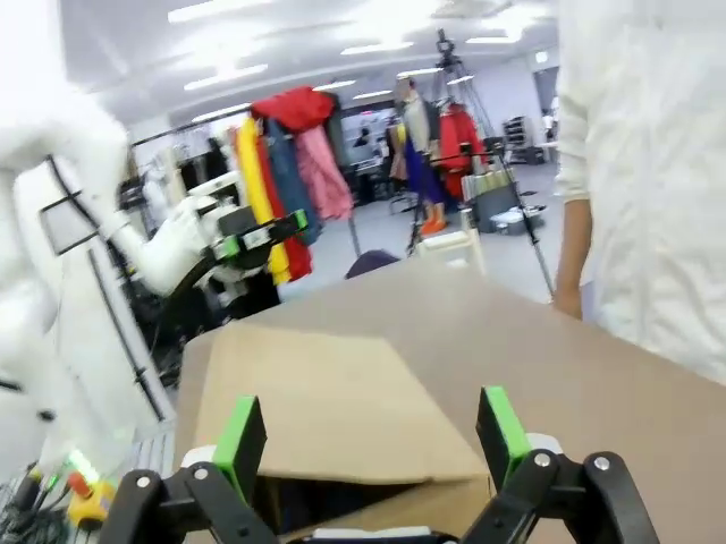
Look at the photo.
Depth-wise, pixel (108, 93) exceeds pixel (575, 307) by 2.9 meters.
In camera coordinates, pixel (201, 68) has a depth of 4.1 meters.
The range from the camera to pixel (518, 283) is 2.6 meters.
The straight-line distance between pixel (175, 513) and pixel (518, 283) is 2.7 meters.
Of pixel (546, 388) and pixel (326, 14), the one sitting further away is pixel (326, 14).
